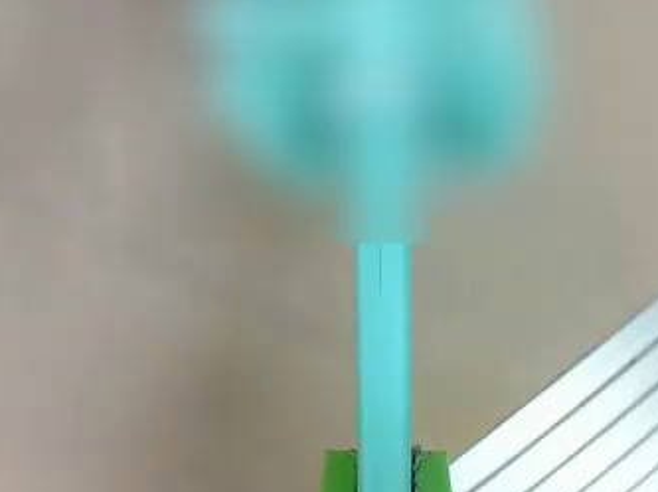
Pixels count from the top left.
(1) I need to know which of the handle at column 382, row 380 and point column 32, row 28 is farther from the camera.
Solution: point column 32, row 28
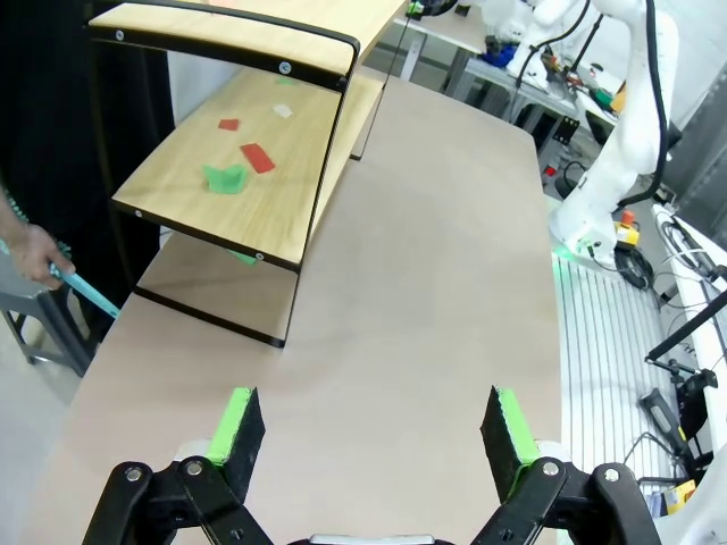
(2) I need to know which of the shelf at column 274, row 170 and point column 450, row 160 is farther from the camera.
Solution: point column 450, row 160
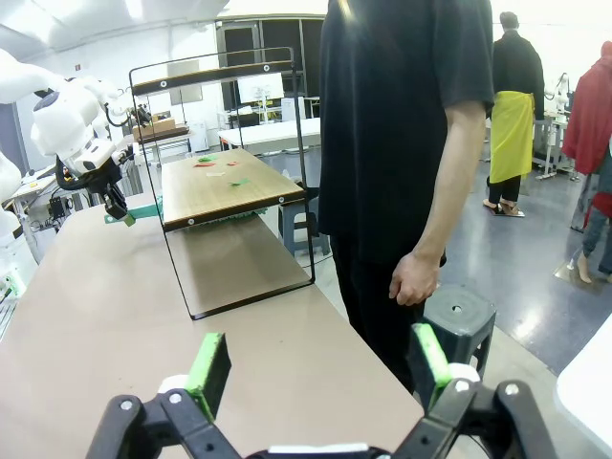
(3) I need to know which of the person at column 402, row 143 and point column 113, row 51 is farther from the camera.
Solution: point column 113, row 51
